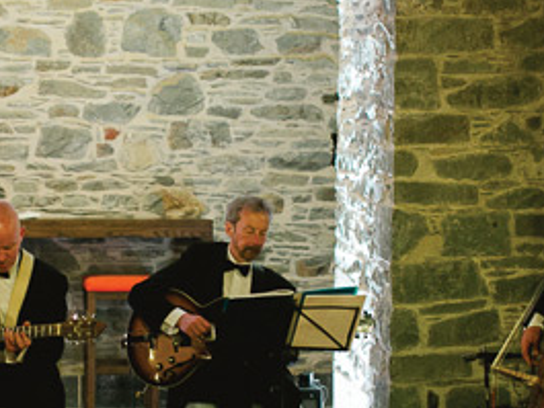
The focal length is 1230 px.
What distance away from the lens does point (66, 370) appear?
8.12 metres

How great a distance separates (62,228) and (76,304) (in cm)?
54

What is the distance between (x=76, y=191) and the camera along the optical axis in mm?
8116

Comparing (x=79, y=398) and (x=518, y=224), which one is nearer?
(x=518, y=224)

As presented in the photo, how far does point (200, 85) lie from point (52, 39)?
1033mm

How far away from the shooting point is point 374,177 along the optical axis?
5.99 meters

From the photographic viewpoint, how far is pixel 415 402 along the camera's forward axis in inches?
225

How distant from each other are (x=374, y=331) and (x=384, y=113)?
1047 millimetres

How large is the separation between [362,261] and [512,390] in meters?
0.96

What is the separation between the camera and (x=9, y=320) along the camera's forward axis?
5.06 meters

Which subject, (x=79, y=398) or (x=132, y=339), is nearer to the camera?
(x=132, y=339)

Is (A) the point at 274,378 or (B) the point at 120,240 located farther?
(B) the point at 120,240

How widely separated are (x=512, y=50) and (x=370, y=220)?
1042 millimetres

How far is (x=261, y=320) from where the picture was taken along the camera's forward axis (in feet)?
15.3

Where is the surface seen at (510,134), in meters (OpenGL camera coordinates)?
(1.09, 0.32, -5.78)

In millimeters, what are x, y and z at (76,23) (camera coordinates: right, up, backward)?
(-1291, 1197, -8088)

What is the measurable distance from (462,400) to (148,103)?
3.38 m

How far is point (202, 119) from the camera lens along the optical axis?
8.30 m

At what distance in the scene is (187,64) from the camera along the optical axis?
8271 mm

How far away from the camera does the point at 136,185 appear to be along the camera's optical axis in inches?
323

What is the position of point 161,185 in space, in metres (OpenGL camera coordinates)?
(-0.75, 0.12, -8.23)
